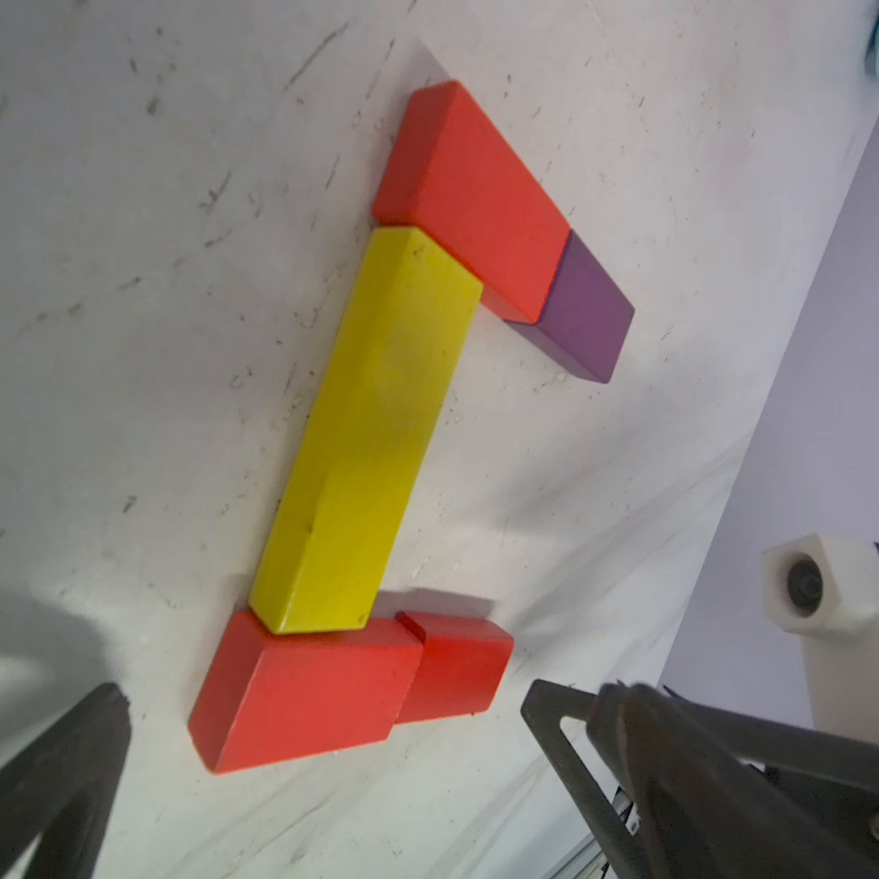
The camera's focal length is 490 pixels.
How far should the hand move laterally to line up with the short red block at pixel (466, 645)? right: 30mm
Euclidean distance, fingertips → the yellow block at pixel (413, 303)? 80mm
fingers to the dark purple block at pixel (579, 331) how far 124mm
How far away from the viewer does the short red block at pixel (466, 645) sit? 168mm
